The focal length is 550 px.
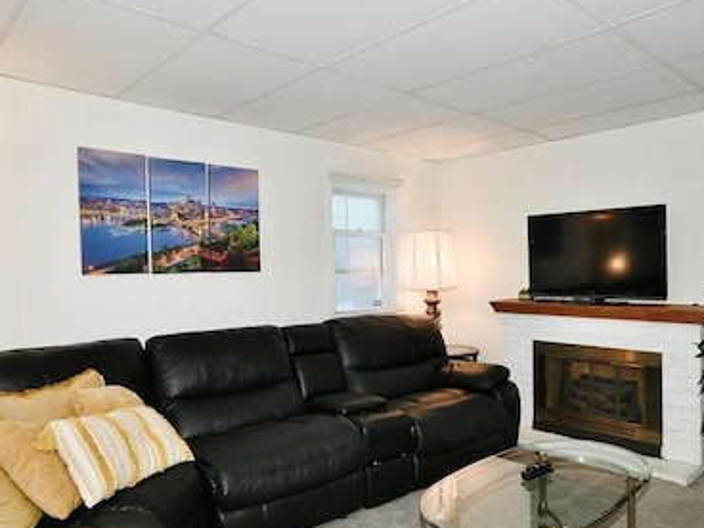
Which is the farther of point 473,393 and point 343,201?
point 343,201

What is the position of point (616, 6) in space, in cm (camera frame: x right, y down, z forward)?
(110, -106, 217)

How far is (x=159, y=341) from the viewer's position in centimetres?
335

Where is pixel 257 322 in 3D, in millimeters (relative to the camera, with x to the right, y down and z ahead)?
(-665, 432, 4198)

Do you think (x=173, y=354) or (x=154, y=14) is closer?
(x=154, y=14)

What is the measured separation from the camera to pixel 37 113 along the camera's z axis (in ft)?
11.1

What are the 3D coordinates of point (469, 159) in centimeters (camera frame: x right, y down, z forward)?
(114, -99, 517)

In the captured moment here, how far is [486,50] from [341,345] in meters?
2.18

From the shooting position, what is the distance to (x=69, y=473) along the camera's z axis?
7.10 ft

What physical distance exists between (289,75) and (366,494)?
233 centimetres

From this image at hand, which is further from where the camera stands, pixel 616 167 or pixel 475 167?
pixel 475 167

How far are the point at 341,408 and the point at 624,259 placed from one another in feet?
7.60

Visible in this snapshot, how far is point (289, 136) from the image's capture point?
4395 millimetres

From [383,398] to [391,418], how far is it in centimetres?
43

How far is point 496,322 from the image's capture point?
4.95 m

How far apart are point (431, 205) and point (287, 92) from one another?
2.33m

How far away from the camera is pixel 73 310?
11.5 feet

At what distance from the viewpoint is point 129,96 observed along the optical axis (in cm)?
357

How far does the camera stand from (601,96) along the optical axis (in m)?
3.31

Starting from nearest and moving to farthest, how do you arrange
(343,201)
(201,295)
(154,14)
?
(154,14)
(201,295)
(343,201)

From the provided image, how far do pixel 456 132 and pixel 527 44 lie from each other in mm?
1689

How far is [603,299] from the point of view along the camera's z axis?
3971 millimetres

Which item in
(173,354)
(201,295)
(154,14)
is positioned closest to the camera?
(154,14)
